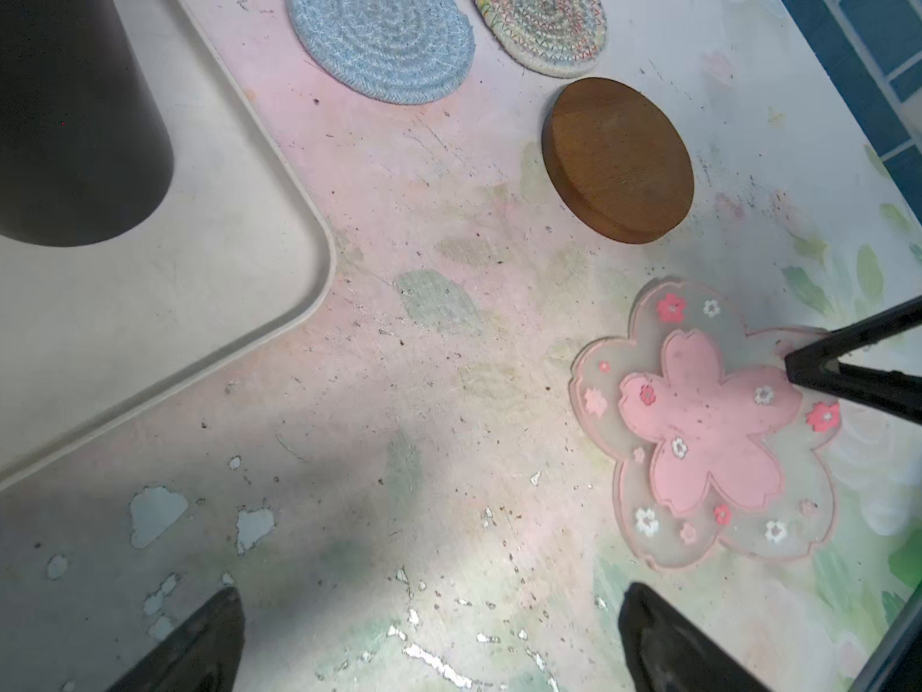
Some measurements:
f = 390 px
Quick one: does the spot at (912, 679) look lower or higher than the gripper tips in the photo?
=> The spot at (912, 679) is lower in the photo.
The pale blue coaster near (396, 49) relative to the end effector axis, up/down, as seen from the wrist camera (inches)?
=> Looks like 5.7in up.
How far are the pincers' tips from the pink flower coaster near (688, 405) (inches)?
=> Roughly 8.3in.
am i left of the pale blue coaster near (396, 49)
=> no
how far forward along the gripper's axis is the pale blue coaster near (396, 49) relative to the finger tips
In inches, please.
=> 8.6in in the pointing direction.
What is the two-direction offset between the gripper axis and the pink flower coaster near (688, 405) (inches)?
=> Move 6.2in right and 1.2in down.
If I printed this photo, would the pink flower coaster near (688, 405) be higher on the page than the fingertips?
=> Yes.
